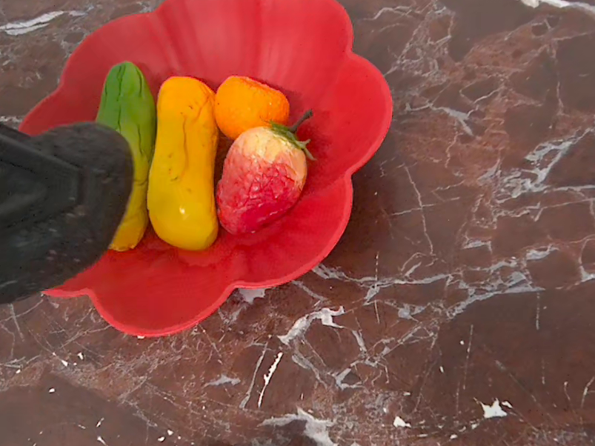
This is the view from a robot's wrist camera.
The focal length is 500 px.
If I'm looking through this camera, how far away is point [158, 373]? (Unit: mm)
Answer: 311 mm.
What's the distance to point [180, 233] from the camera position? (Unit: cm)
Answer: 32.0 cm.
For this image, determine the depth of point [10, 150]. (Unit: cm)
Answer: 19.5 cm.
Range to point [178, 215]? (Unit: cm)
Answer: 31.7 cm.
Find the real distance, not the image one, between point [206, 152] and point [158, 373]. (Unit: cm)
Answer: 13.6 cm.
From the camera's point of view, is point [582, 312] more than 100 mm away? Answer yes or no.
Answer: Yes.
